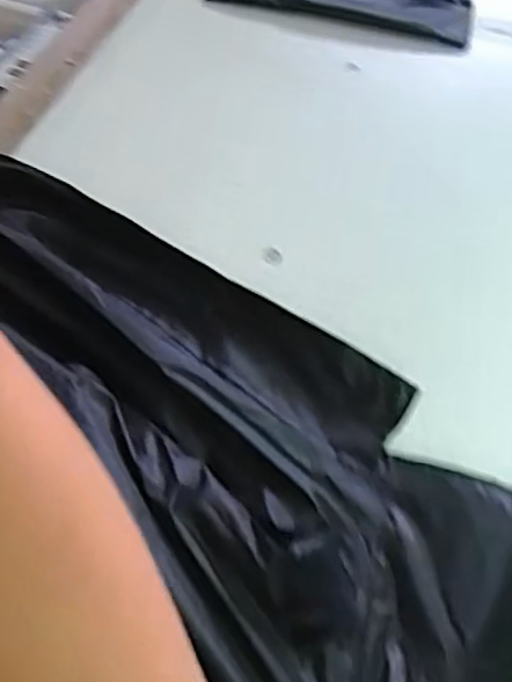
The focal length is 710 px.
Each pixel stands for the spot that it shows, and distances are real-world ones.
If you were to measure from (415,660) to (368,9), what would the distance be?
22.96 inches

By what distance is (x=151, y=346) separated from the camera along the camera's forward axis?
0.461m

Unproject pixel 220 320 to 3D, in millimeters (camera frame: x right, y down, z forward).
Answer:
(-24, -18, 497)

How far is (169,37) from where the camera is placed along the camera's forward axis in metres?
0.678

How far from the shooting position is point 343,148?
643mm

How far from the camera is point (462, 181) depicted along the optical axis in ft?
2.051

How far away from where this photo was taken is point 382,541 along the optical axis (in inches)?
17.03

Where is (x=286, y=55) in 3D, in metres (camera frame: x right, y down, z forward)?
(0.030, -0.284, 0.667)

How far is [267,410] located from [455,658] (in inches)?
6.59

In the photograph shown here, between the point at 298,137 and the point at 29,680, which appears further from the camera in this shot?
the point at 298,137

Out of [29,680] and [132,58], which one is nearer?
[29,680]

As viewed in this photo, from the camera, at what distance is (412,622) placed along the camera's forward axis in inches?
16.22

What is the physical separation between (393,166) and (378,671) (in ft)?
1.342

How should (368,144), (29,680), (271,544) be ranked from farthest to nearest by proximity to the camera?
(368,144) → (271,544) → (29,680)

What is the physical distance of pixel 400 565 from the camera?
1.399 ft

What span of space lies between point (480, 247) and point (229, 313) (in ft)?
0.795

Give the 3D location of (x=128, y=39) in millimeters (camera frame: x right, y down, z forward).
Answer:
(-128, -302, 675)

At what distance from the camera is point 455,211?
0.616 meters

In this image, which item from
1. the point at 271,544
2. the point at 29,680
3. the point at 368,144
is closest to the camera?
the point at 29,680

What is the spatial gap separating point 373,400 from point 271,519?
104 mm

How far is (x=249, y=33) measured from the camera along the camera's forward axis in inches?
26.79

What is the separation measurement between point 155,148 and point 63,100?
0.338 ft
